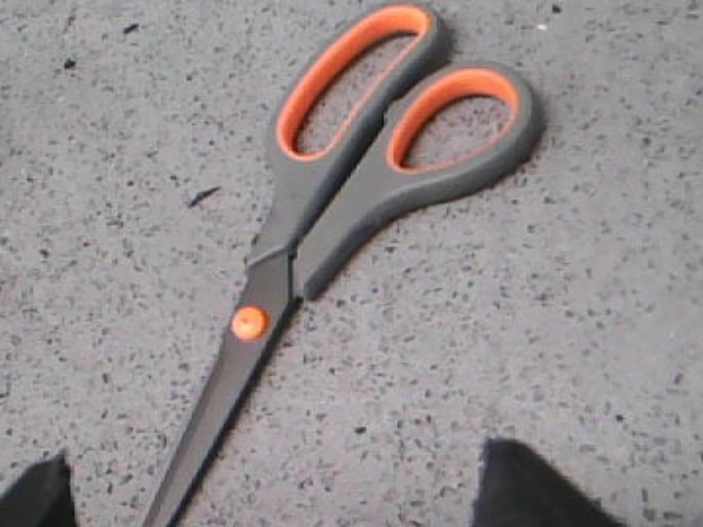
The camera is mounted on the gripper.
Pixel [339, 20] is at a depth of 33.6 cm.
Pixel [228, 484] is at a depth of 25.9 cm.
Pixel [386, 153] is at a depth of 28.9 cm.
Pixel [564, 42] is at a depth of 30.9 cm.
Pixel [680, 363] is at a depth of 25.0 cm.
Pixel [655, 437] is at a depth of 24.2 cm.
